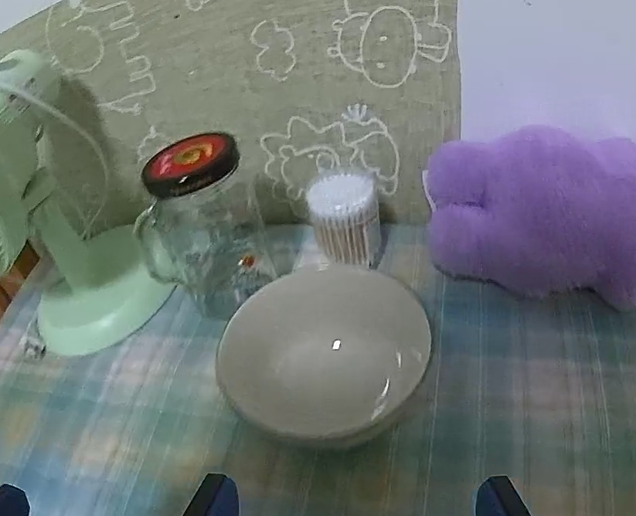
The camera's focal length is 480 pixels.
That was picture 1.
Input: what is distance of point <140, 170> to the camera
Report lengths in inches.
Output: ~18.7 inches
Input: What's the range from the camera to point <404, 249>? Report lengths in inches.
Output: ~16.4 inches
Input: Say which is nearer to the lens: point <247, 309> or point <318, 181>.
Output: point <247, 309>
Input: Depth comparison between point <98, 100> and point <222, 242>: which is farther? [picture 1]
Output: point <98, 100>
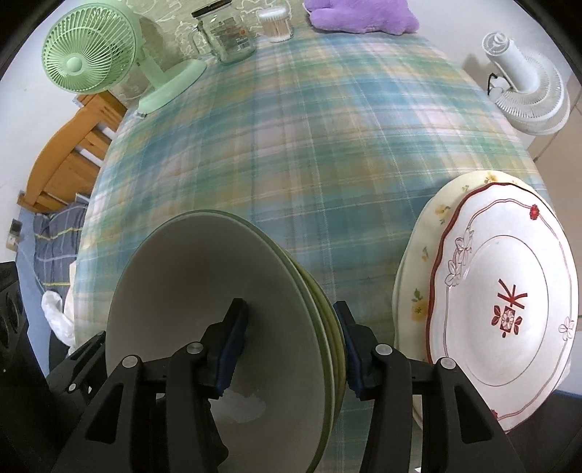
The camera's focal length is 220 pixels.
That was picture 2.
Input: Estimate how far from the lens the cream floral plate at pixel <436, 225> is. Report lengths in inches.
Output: ~4.6 inches
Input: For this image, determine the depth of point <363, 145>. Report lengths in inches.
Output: ~7.4 inches
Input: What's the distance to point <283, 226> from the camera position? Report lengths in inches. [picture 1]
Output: ~18.7 inches
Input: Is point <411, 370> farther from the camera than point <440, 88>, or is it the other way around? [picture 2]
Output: point <440, 88>
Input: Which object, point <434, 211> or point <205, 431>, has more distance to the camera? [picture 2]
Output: point <434, 211>
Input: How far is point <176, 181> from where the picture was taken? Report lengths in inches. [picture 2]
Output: ~9.1 inches
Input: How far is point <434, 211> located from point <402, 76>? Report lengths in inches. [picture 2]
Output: ~9.4 inches
